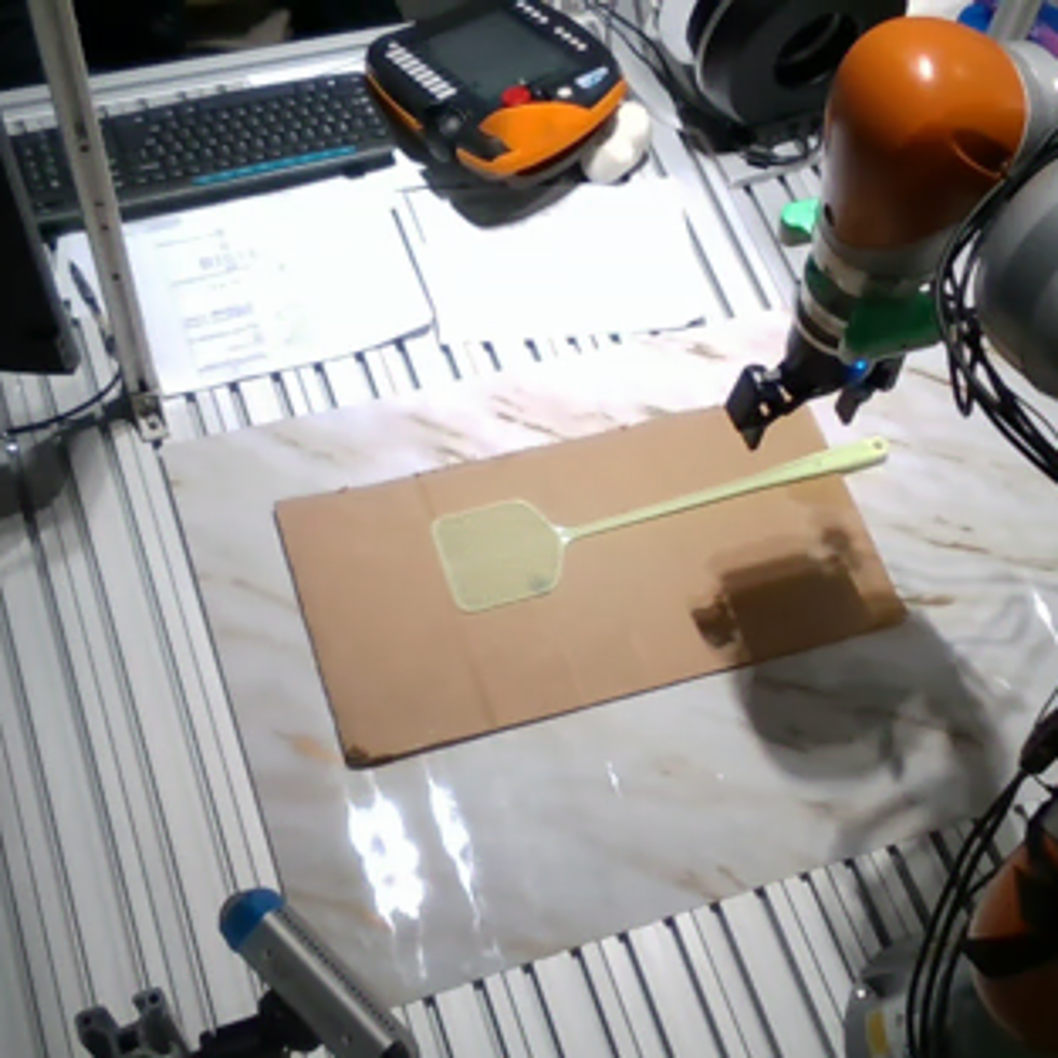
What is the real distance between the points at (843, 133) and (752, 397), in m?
0.28
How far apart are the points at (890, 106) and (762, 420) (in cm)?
36.2
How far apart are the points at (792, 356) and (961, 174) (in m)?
0.27
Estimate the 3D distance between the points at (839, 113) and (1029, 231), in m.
0.19
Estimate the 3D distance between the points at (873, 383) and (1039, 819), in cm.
47.4
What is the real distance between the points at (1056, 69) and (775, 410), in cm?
35.8
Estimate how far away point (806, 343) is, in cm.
120.6
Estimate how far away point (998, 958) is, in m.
0.97
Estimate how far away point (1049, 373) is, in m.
0.88
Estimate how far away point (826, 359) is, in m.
1.20
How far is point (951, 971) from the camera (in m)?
1.02
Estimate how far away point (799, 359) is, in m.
1.23
